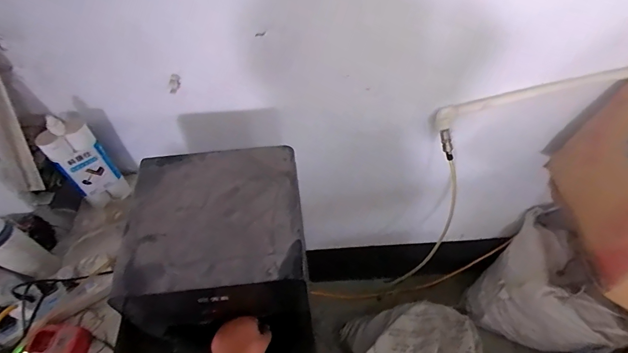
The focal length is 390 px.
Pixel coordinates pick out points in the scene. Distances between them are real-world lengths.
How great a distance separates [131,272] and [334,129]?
2.091 ft

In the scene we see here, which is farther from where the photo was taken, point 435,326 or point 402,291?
point 402,291

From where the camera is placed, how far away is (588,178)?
2.730ft

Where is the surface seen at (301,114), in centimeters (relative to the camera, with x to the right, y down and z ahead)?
(-3.1, -16.1, 100.5)

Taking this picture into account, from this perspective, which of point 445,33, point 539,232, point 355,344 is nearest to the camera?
point 445,33

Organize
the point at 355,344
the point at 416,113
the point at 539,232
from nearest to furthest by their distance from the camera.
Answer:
the point at 416,113
the point at 539,232
the point at 355,344

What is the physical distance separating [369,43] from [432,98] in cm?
23.3

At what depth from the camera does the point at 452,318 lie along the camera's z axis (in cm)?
136.8

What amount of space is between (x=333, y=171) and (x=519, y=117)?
572 mm

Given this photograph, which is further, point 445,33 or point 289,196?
point 445,33

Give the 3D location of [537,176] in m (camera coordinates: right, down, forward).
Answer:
(0.724, 0.001, 1.239)

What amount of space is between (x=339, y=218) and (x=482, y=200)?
0.503 meters

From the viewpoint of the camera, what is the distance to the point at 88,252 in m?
0.854

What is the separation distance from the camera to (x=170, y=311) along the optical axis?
647 mm

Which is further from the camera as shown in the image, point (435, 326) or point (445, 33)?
point (435, 326)

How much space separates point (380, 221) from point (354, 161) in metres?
0.273

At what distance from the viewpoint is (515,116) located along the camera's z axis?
44.90 inches

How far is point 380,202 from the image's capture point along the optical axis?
1267mm

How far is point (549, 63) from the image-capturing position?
87.8 centimetres

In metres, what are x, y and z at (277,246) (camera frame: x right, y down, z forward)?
(-0.060, 0.115, 0.629)

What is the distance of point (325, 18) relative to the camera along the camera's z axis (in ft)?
2.649

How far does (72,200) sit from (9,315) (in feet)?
0.920

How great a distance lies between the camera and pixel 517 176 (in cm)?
125.4
